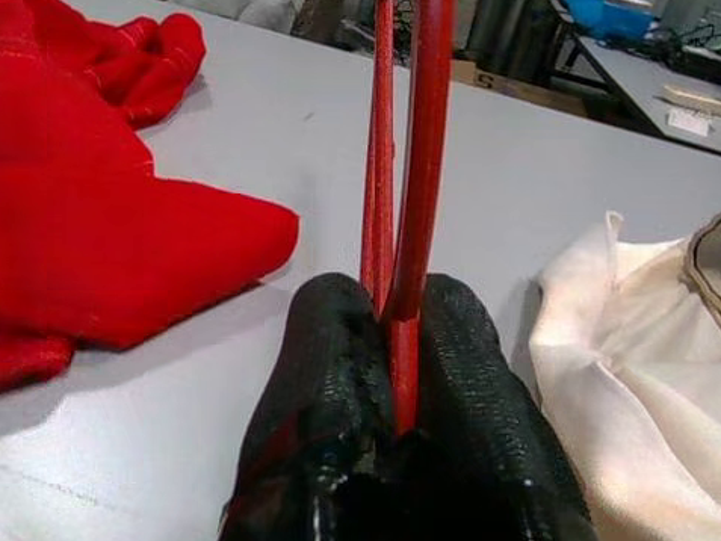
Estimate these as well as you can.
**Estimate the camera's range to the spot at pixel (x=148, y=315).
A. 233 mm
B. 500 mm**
A

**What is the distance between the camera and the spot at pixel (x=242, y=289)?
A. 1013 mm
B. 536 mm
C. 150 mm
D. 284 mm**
D

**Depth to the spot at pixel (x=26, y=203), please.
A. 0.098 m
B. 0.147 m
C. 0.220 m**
C

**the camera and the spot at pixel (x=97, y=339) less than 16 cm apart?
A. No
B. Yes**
A

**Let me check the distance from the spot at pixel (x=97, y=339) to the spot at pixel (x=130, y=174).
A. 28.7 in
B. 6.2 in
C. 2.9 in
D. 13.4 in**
C

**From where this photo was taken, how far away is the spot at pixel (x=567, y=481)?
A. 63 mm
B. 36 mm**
A

